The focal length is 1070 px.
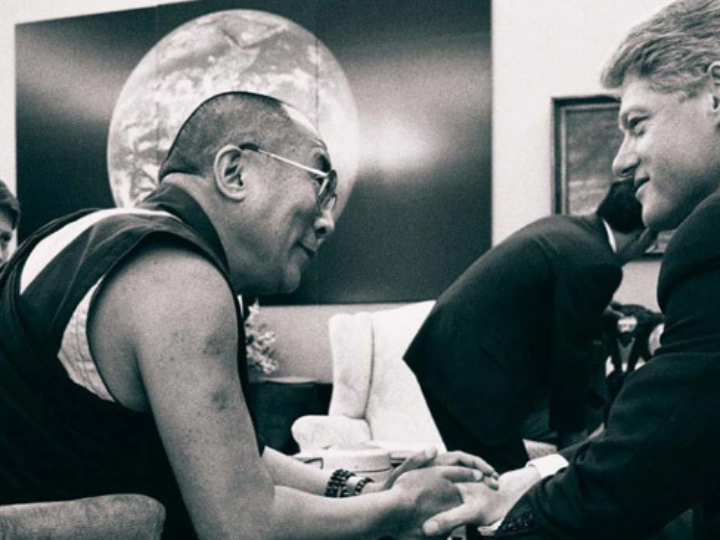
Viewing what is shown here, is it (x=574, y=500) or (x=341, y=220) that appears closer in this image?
(x=574, y=500)

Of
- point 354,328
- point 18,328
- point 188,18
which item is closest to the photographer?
point 18,328

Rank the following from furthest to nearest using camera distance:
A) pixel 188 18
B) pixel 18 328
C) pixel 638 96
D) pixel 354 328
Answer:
pixel 188 18 → pixel 354 328 → pixel 638 96 → pixel 18 328

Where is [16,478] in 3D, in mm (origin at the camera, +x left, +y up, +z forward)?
(452, -275, 1412)

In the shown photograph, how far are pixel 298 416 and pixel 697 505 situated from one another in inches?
147

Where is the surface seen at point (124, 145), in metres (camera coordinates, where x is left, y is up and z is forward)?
(1.33, 0.70, 6.05)

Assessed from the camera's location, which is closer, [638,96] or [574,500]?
[574,500]

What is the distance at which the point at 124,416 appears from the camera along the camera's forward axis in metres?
1.41

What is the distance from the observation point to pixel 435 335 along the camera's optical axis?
3.34 m

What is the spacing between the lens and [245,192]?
1.72 metres

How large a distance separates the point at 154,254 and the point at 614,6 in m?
4.36

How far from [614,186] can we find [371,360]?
1.88m

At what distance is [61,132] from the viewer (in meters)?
6.22

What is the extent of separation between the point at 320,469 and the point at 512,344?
4.12 feet

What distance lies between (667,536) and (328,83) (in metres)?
4.19

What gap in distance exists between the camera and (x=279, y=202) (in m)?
1.75

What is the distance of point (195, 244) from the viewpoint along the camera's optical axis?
4.56 feet

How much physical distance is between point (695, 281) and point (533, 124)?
411cm

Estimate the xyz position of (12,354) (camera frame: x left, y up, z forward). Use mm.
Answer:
(453, -111, 1401)

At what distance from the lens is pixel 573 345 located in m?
3.25

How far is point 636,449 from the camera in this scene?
4.45 feet

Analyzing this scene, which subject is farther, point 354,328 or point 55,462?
point 354,328

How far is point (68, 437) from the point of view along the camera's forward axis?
1.40 metres
